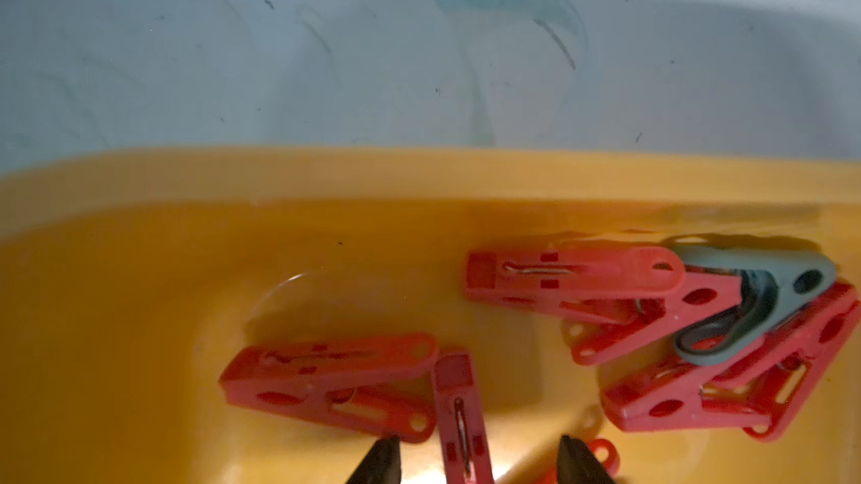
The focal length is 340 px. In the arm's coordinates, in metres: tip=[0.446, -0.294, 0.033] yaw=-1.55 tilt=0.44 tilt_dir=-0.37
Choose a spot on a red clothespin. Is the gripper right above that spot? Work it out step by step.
Red clothespin: at (453, 374)
Where the gripper would land: (476, 427)
Gap right in the picture ≈ -0.006 m
Gap up in the picture ≈ 0.014 m
Picture right, in the arm's axes = (cos(yaw), sin(yaw)) = (cos(-1.55), sin(-1.55)) = (0.021, -1.000)
Picture up, in the arm's axes = (-sin(yaw), cos(yaw)) = (1.000, 0.021)
Move = gap right · picture right + gap up · picture up = -0.006 · (0.021, -1.000) + 0.014 · (1.000, 0.021) = (0.014, 0.006) m
Target = tip + move = (0.446, -0.294) + (0.014, 0.006) = (0.460, -0.288) m
Length of the move = √(0.014² + 0.006²) = 0.015 m
Lined up (within 0.02 m)? 0.015 < 0.02, so yes
